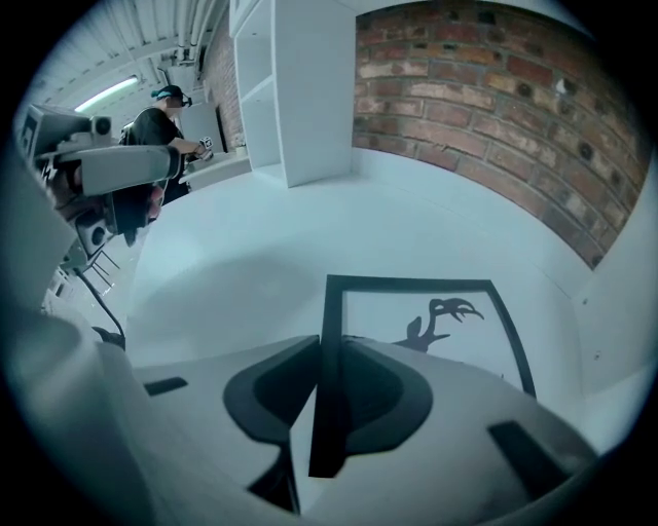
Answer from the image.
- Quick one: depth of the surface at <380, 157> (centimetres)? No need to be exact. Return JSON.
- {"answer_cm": 36}
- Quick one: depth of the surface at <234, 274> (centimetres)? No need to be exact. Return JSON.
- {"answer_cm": 17}
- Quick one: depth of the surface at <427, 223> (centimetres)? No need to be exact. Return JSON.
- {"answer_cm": 25}
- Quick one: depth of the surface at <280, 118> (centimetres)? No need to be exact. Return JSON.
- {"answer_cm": 25}
